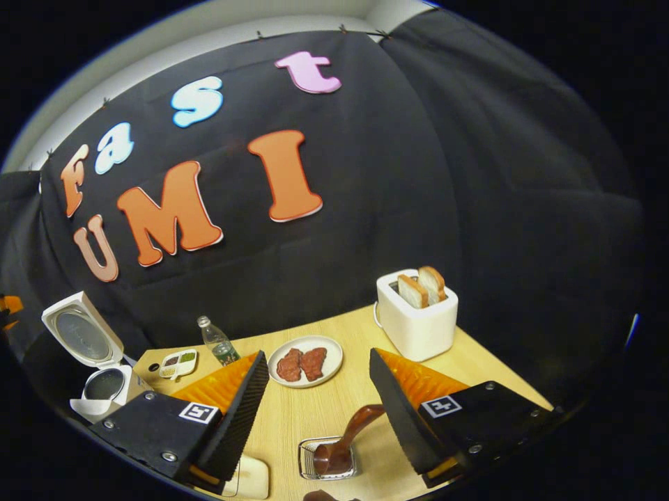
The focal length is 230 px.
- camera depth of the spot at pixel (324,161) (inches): 24.9
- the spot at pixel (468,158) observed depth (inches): 24.0
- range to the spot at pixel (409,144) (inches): 26.3
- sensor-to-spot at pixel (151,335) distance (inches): 24.3
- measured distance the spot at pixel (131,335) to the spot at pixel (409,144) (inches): 55.8
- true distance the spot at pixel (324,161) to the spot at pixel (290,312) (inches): 22.7
